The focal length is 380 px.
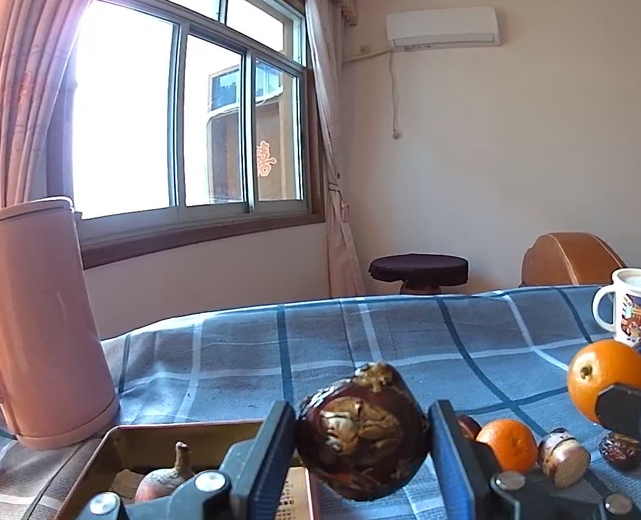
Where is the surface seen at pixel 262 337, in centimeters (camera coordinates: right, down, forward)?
(-6.9, 9.0, 43.0)

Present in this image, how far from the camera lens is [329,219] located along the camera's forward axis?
253.6 centimetres

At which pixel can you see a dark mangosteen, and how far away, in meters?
(362, 435), 0.097 meters

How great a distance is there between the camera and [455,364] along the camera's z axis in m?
0.385

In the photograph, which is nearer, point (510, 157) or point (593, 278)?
point (593, 278)

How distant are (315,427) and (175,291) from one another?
54.58 inches

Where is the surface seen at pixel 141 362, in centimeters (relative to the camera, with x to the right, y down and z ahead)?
(-22.1, 11.6, 40.5)

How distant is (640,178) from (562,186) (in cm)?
62.4

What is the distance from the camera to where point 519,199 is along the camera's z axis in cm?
225.1

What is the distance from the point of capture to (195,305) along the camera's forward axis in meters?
1.468

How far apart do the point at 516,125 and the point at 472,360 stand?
2368 millimetres

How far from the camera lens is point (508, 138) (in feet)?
7.288

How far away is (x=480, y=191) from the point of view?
2363 millimetres

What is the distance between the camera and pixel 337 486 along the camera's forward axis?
9.7 cm

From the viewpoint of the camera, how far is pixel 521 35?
203.4 centimetres

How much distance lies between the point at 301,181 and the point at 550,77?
1892 millimetres

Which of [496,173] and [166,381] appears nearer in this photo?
[166,381]

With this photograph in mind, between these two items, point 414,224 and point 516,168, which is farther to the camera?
point 414,224

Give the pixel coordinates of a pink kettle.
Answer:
[36, 325]
